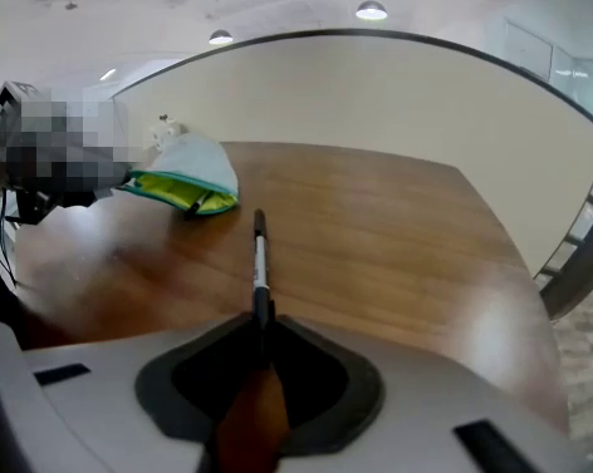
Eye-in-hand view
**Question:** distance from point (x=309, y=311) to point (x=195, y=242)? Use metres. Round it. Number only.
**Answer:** 0.14

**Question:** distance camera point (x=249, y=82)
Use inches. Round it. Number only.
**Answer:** 15

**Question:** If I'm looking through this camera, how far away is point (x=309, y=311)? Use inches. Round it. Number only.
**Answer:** 5

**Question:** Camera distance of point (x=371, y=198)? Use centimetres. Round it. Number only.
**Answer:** 26

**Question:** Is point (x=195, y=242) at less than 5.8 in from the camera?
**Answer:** No

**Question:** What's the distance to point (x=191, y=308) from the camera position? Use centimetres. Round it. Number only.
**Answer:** 13

